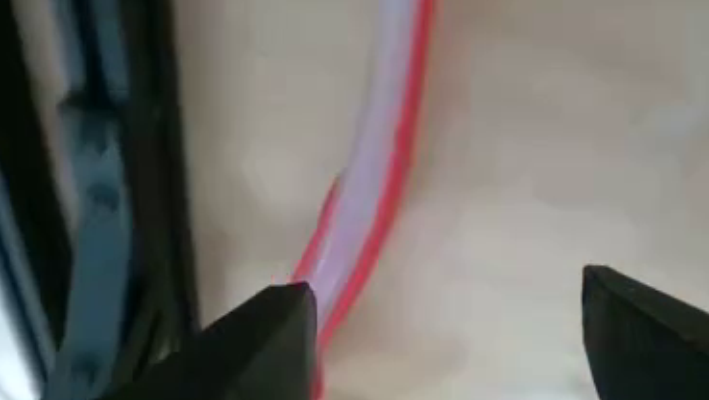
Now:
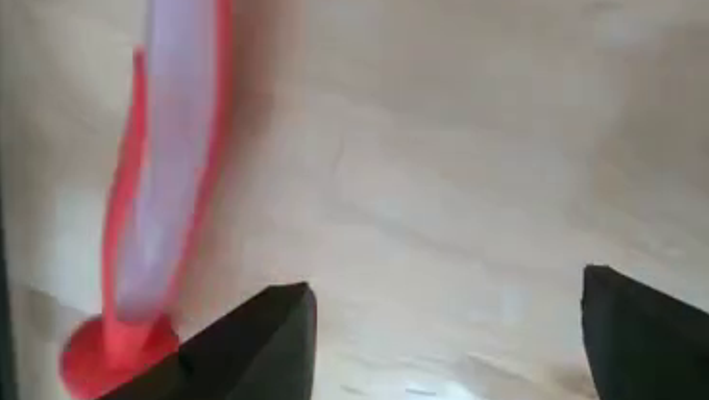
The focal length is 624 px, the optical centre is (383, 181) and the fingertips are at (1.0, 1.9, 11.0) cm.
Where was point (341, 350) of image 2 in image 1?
[466, 376]
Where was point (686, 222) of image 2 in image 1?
out of view
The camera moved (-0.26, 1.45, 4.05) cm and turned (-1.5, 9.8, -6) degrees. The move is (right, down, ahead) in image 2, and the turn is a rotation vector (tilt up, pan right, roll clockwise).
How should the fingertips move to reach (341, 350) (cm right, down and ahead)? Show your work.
Match in image 1: (466, 376)
Lens distortion: small
Without the rotation = (466, 376) rotated by (1.5, -9.8, 6) degrees = (339, 359)
Disparity in y = 359 - 350 = 9 px, too small to triangulate
Depth ≈ 17.4 cm
Right of the camera = (x - centre x) × depth / focal length = (341 - 383) × 17.4 / 624 = -1.2 cm
Down from the camera = (y - centre y) × depth / focal length = (350 - 181) × 17.4 / 624 = 4.7 cm
From the fingertips = (right, down, depth) - fingertips = (-1.2, 4.7, 17.4) - (1.0, 1.9, 11.0) = (-2.2, 2.8, 6.4) cm
Would the fingertips close on that exact spot? no
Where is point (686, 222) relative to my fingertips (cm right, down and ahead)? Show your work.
Match in image 1: out of view, so can't triangulate
Depth ≈ 12.0 cm
Right of the camera = (x - centre x) × depth / focal length = (686 - 383) × 12.0 / 624 = 5.8 cm
Down from the camera = (y - centre y) × depth / focal length = (222 - 181) × 12.0 / 624 = 0.8 cm
From the fingertips = (right, down, depth) - fingertips = (5.8, 0.8, 12.0) - (1.0, 1.9, 11.0) = (4.8, -1.1, 1.0) cm
Would the fingertips close on that exact spot? maybe
